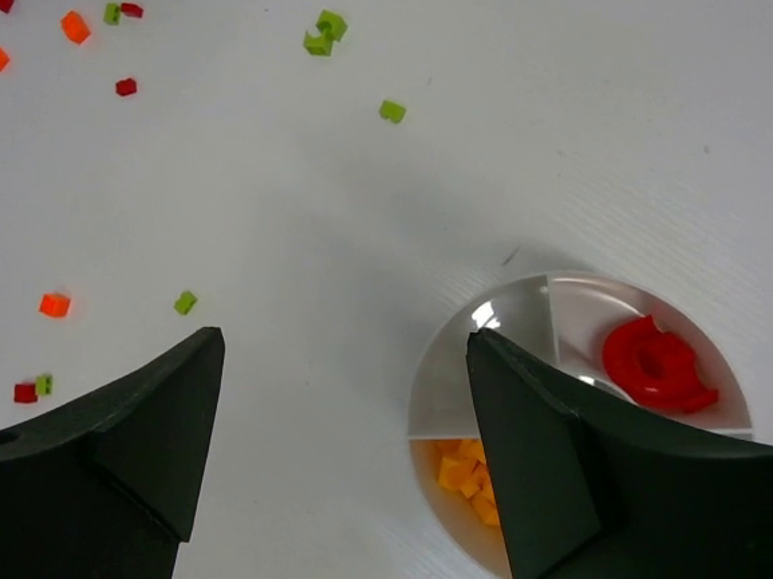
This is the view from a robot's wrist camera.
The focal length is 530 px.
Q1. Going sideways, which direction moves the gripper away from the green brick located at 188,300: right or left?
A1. Right

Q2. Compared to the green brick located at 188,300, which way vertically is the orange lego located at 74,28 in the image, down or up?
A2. Up

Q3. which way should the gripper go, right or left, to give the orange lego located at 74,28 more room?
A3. Right

